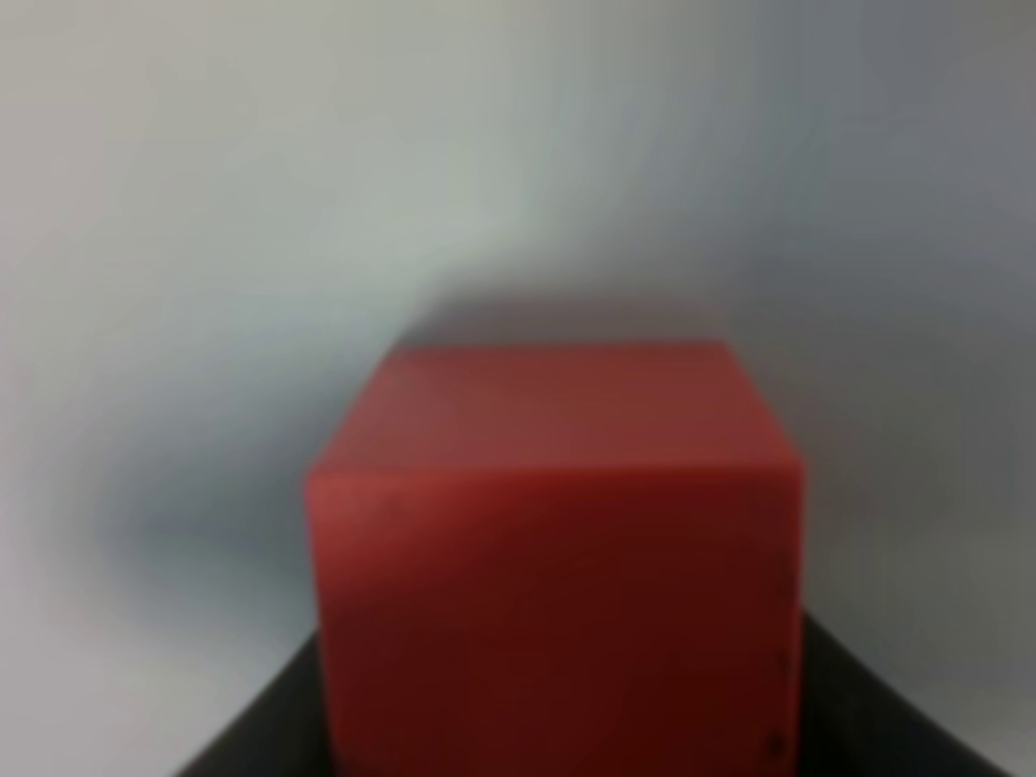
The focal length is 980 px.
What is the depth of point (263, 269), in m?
0.124
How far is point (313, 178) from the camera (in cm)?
12.0
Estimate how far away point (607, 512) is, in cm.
8.8
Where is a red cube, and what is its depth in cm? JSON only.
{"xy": [552, 557], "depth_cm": 9.0}
